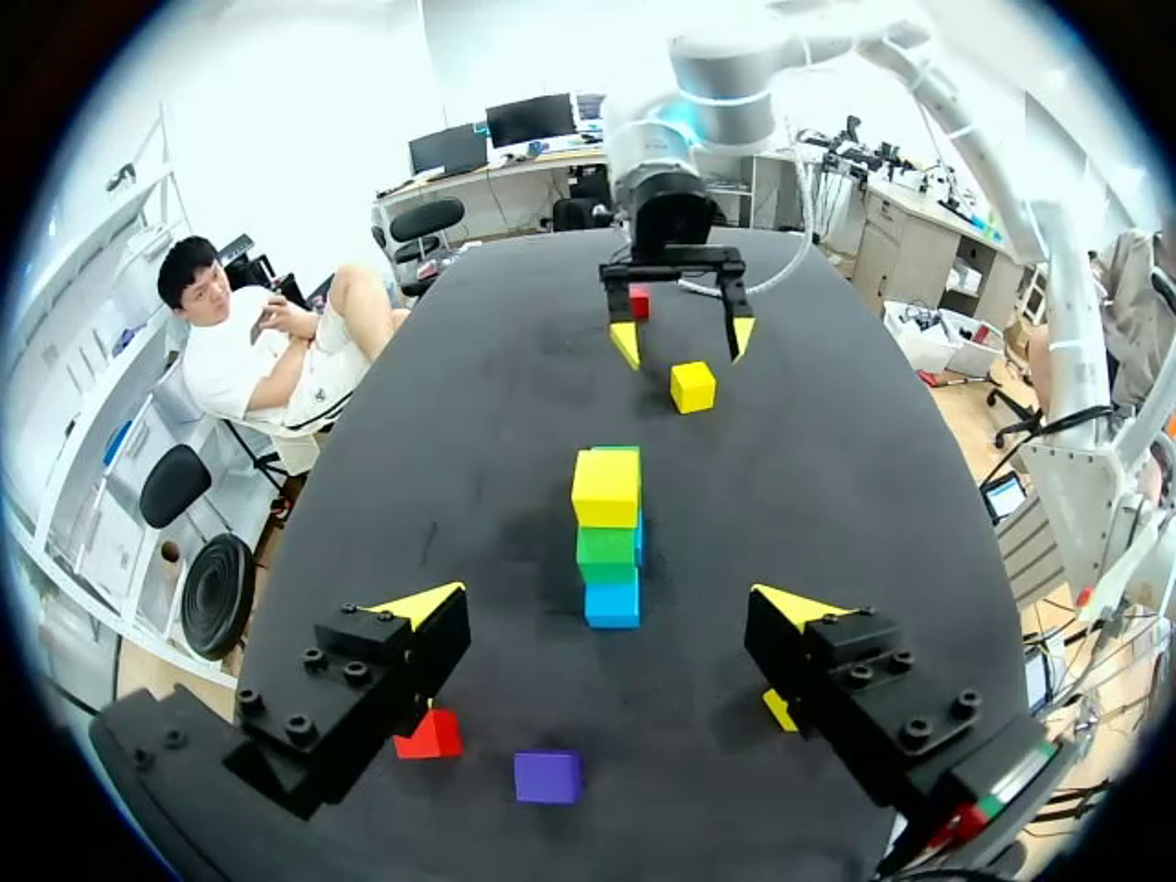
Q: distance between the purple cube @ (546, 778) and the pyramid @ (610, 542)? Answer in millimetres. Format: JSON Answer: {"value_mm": 136}
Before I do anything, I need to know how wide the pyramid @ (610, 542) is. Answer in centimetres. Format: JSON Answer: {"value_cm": 3.5}
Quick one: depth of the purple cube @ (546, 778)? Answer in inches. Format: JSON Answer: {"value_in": 5.7}
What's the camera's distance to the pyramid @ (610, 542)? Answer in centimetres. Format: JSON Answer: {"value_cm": 19.9}
